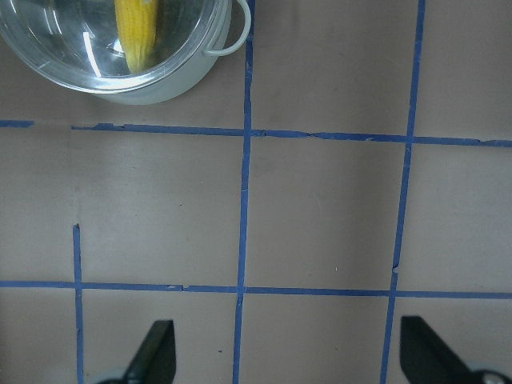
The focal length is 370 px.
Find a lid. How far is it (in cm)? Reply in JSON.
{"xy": [66, 39], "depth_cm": 44.1}
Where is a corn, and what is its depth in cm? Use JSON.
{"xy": [136, 15], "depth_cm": 42.0}
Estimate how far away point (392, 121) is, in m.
0.536
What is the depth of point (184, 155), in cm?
53.5
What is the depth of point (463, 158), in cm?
54.8
